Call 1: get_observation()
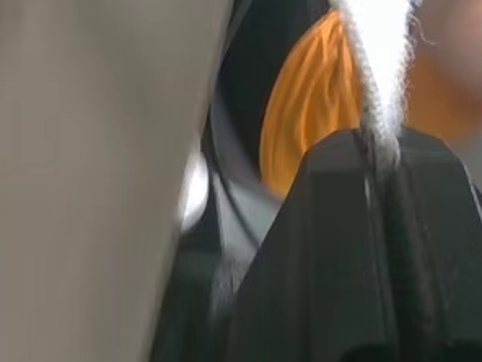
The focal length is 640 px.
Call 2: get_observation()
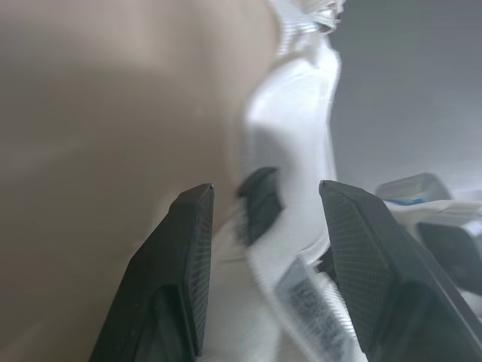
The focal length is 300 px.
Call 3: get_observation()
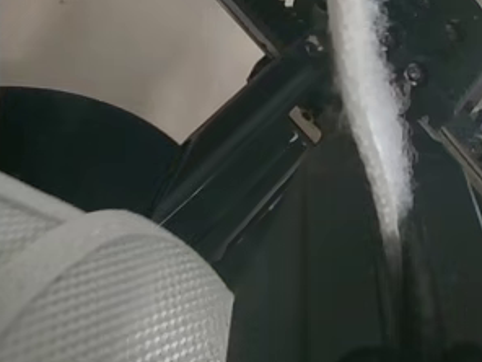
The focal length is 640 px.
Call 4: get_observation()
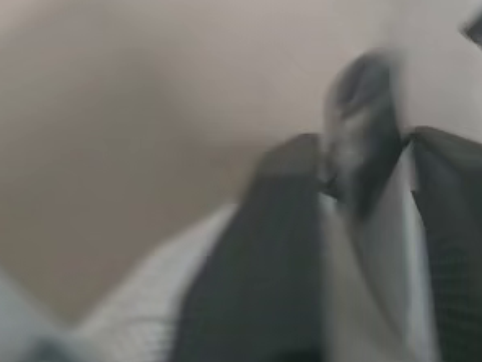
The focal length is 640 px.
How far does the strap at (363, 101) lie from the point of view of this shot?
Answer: 9.1 centimetres
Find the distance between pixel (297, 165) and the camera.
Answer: 8.6 centimetres
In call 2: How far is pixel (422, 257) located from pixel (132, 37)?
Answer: 10.8 centimetres
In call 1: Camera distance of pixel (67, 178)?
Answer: 13.9 centimetres
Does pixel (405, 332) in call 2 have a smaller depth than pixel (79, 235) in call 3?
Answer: Yes
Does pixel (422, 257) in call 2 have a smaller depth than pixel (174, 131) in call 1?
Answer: Yes
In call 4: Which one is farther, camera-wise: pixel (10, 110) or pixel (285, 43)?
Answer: Pixel (285, 43)
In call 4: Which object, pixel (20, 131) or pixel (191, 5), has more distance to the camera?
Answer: Pixel (191, 5)
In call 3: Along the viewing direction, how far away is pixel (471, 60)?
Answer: 12.6 centimetres
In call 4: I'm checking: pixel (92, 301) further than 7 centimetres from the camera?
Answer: Yes
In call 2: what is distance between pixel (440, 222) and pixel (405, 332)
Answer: 12.0 centimetres
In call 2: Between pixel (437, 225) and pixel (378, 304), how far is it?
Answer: 11.9 centimetres
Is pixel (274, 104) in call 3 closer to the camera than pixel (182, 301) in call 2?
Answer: No
